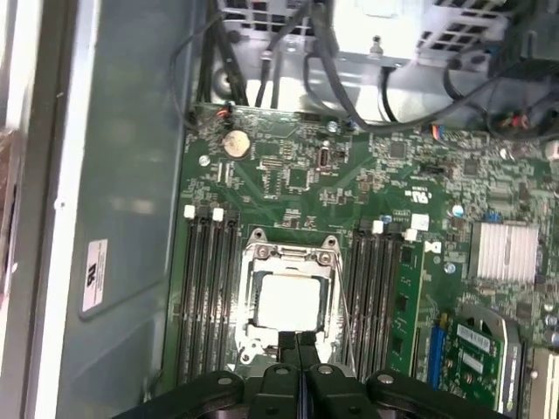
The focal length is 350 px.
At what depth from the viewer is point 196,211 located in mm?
250

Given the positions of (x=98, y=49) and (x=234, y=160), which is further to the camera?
(x=234, y=160)

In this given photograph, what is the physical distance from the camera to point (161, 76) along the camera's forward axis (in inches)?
8.12

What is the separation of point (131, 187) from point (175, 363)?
0.150 metres

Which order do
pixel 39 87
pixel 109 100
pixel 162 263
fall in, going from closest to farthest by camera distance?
pixel 39 87 → pixel 109 100 → pixel 162 263

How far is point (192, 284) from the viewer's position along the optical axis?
26.0cm

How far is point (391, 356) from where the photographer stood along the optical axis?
251mm

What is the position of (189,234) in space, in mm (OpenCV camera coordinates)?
(-65, 16, 258)

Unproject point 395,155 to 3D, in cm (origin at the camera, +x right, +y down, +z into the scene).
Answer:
(9.0, -4.4, 26.5)

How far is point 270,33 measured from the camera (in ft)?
0.892

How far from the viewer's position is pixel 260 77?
281 mm

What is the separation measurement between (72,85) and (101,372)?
0.137 m

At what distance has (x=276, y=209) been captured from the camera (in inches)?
10.37

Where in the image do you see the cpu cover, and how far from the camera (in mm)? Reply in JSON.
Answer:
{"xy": [289, 257], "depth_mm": 258}

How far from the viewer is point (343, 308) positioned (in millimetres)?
261

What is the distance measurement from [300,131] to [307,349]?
173 millimetres

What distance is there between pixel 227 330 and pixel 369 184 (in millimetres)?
154

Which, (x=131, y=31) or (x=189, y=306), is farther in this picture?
(x=189, y=306)
